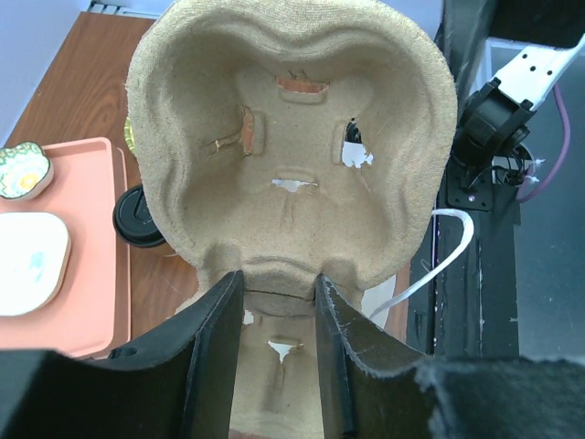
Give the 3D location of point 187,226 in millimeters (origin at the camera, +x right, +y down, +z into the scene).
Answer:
(-44, 2, 142)

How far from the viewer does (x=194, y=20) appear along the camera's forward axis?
4.03 inches

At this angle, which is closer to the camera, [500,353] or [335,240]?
[335,240]

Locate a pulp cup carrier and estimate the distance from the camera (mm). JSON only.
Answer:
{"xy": [292, 137], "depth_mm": 160}

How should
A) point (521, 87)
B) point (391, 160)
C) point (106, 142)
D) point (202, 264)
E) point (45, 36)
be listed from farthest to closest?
point (45, 36) → point (106, 142) → point (521, 87) → point (202, 264) → point (391, 160)

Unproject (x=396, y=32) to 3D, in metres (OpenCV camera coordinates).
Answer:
(0.027, -0.053, 0.098)

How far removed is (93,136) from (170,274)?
298mm

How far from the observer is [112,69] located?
2.215 ft

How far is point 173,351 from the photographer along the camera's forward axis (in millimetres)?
71

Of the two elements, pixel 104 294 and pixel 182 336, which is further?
pixel 104 294

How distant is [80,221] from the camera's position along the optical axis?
54.0 cm

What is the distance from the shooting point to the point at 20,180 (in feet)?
1.811

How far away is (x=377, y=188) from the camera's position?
13.6 centimetres

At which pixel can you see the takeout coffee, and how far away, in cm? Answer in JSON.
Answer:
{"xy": [137, 218], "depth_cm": 44.7}

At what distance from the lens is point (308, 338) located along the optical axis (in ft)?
0.570

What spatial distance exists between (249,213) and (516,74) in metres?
0.447

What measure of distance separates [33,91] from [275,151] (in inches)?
28.40

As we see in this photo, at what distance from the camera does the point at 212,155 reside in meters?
0.146

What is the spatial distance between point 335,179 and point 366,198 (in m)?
0.019
